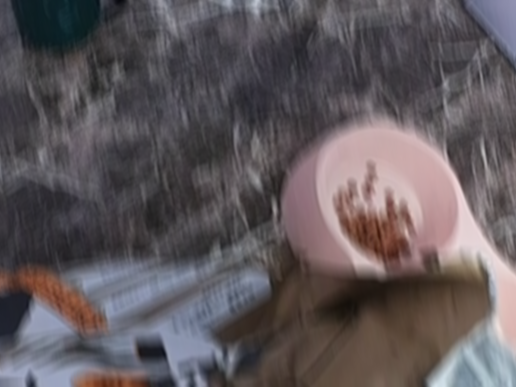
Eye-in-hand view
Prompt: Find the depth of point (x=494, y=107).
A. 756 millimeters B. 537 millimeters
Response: B

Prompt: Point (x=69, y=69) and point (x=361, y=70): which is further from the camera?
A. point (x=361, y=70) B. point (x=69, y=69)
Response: A

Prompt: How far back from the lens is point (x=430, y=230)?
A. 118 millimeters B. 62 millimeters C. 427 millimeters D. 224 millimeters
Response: C

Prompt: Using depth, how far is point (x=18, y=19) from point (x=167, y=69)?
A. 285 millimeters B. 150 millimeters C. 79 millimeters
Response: B

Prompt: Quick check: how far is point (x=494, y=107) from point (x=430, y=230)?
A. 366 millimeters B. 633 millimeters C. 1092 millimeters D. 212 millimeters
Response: D

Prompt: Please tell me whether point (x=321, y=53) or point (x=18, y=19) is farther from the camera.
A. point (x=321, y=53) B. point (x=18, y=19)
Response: A

